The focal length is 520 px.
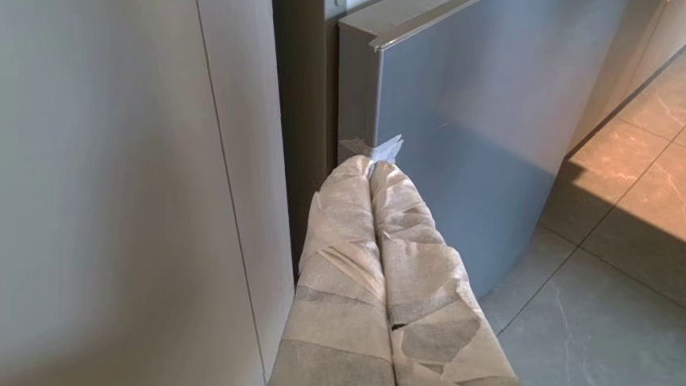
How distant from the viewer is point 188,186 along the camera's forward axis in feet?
1.420

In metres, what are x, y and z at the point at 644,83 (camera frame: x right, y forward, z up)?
(1.009, 1.817, 0.367)

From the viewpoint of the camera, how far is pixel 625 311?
3.852 ft

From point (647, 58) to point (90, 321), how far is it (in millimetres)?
1597

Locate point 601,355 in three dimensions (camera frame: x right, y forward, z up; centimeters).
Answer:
(53.0, 109.6, -33.7)

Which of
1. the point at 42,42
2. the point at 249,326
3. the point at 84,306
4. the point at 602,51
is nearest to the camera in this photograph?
the point at 42,42

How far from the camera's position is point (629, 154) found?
155.7 cm

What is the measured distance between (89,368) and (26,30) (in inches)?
12.10

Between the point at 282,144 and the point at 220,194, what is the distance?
108 millimetres

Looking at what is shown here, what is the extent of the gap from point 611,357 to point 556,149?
46.9 cm

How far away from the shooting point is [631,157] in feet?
5.090

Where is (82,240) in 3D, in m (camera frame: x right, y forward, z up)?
(-0.195, 0.380, -0.035)

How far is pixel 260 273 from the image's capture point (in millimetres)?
590

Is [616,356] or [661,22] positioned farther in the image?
[661,22]

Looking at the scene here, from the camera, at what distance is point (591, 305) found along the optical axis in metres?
1.181

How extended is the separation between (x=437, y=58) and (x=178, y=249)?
0.942ft

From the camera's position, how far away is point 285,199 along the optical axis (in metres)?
0.553

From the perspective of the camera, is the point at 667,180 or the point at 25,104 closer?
the point at 25,104

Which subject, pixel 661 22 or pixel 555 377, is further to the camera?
pixel 661 22

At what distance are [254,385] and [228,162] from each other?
15.93 inches

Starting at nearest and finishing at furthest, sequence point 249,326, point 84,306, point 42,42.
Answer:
point 42,42
point 84,306
point 249,326

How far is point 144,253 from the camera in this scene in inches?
17.12

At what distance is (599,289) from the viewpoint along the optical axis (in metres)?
1.214
